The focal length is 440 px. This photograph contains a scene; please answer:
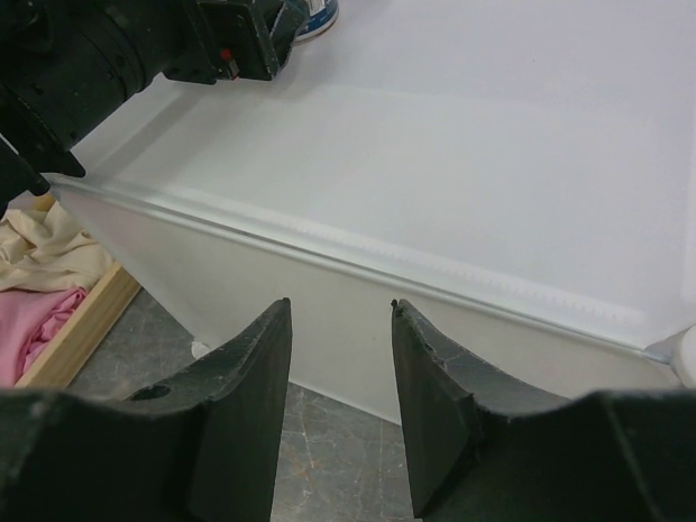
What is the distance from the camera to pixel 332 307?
272 millimetres

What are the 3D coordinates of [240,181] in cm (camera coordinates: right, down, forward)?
(-6.5, -4.8, 26.4)

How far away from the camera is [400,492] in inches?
16.99

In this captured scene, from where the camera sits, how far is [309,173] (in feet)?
0.855

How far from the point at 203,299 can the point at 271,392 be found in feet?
0.953

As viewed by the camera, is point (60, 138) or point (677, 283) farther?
point (60, 138)

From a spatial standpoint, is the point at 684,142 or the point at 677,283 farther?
the point at 684,142

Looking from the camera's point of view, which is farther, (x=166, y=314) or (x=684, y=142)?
(x=166, y=314)

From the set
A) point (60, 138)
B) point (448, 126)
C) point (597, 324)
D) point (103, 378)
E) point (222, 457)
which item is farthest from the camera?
point (103, 378)

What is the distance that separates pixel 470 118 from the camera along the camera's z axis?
0.885 feet

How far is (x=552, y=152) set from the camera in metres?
0.244

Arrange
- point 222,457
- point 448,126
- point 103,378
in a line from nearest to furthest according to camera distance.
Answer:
point 222,457 → point 448,126 → point 103,378

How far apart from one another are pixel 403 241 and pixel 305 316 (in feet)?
0.360

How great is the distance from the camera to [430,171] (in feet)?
0.815

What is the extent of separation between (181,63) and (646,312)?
0.304 m

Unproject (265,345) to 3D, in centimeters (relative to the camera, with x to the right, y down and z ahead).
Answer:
(-1.9, 2.0, 10.2)

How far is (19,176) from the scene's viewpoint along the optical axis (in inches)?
8.35

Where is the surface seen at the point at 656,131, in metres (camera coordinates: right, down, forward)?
(0.170, -0.071, 0.241)

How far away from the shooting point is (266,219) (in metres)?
0.244

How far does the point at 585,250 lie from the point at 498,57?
0.166m

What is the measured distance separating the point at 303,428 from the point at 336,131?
0.335 meters

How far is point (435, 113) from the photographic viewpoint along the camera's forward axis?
27.7 centimetres

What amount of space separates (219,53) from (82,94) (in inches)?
3.73
